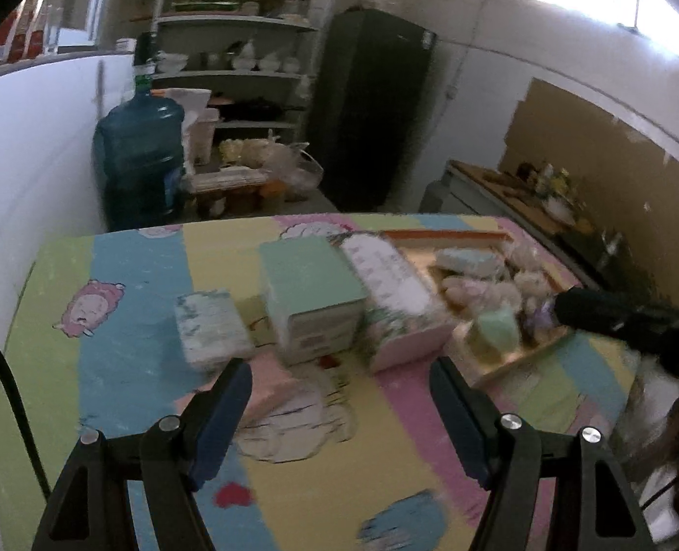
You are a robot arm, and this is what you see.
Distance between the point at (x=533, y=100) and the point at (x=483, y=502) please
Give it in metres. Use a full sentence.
The real-world distance between the point at (x=533, y=100) and the point at (x=483, y=502) is approximately 1.85 meters.
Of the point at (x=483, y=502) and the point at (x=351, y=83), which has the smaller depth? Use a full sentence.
Of the point at (x=483, y=502) and the point at (x=351, y=83), the lower depth value goes to the point at (x=483, y=502).
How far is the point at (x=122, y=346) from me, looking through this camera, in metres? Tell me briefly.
The point at (x=122, y=346) sits 0.21 meters from the camera.
